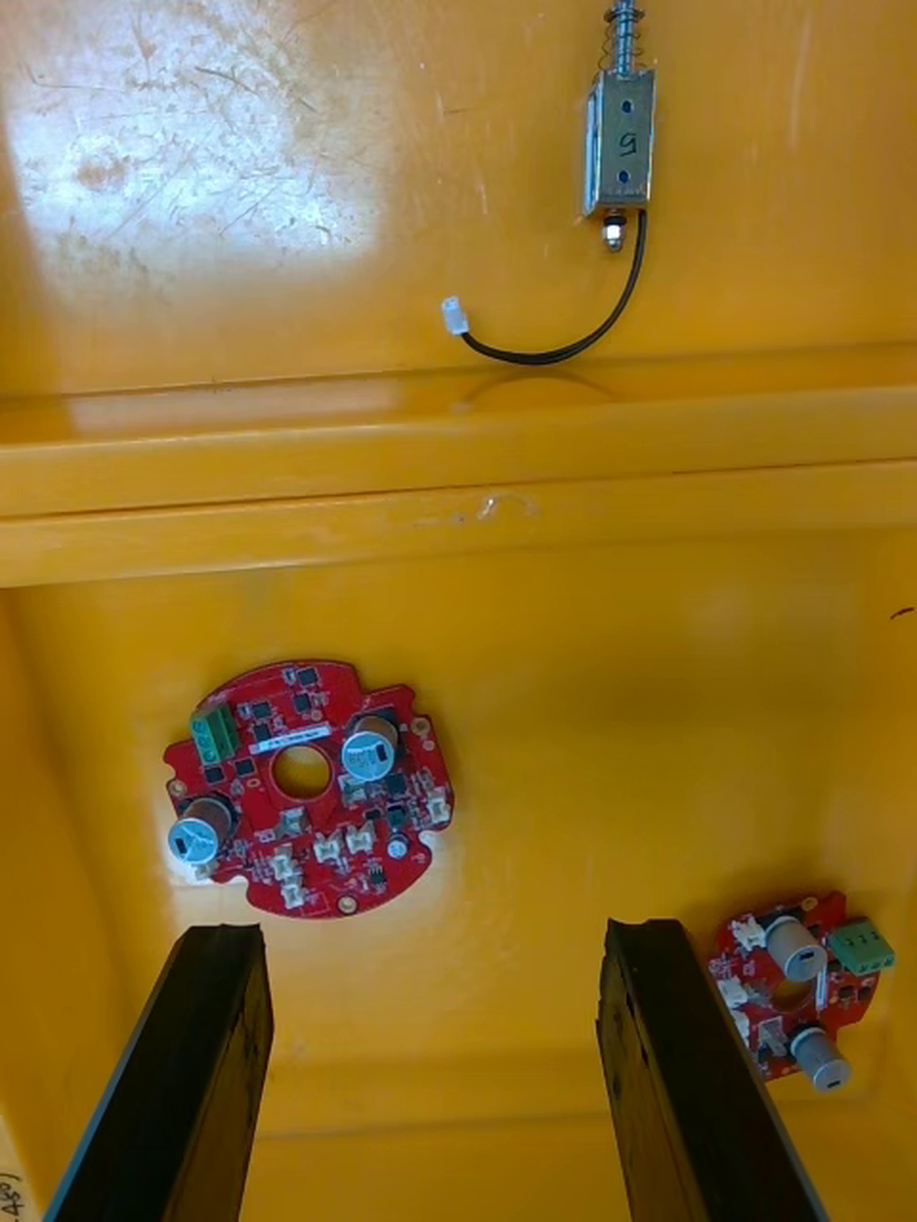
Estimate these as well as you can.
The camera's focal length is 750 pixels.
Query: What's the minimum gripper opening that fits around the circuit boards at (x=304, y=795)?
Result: approx. 9.3 centimetres
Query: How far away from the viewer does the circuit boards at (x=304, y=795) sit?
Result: approx. 25.2 centimetres
